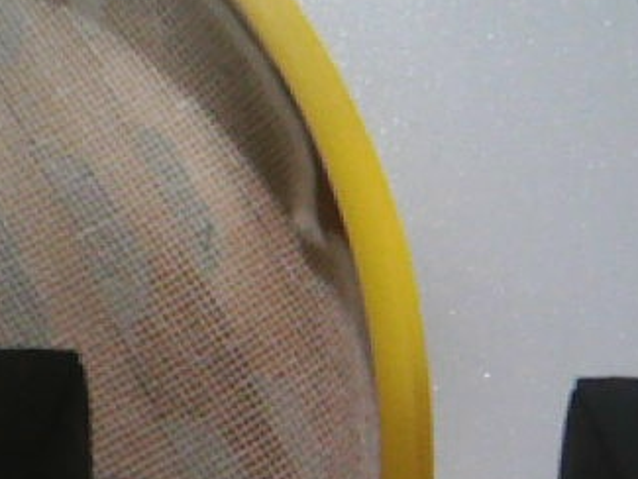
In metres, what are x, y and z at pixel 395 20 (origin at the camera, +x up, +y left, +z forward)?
(0.044, -0.016, 0.193)

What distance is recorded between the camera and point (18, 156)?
160 millimetres

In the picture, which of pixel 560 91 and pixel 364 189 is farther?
pixel 560 91

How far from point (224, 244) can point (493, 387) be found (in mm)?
63

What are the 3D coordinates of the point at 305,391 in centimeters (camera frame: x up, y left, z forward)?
(-2.3, 0.2, 14.7)

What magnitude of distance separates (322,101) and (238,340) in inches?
1.70

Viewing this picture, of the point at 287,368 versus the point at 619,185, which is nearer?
the point at 287,368

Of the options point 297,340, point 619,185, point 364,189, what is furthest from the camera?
point 619,185

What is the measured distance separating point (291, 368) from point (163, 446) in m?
0.02

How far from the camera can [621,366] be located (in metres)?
0.18

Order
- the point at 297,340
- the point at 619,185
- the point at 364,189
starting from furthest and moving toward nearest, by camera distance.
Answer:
the point at 619,185 → the point at 297,340 → the point at 364,189

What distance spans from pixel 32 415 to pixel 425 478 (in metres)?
0.05

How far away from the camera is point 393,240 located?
128 mm

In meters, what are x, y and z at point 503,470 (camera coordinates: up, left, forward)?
(-0.043, -0.034, 0.181)

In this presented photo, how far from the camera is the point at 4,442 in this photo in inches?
3.75

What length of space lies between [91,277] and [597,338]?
95mm

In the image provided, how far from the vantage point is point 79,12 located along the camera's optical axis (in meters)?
0.16

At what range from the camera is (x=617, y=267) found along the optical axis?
0.19m

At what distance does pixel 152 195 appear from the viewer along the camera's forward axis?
15.7 cm

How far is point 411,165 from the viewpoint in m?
0.19

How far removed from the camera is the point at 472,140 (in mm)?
190

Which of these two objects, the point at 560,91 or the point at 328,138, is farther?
the point at 560,91

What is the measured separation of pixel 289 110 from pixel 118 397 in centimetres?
5.3
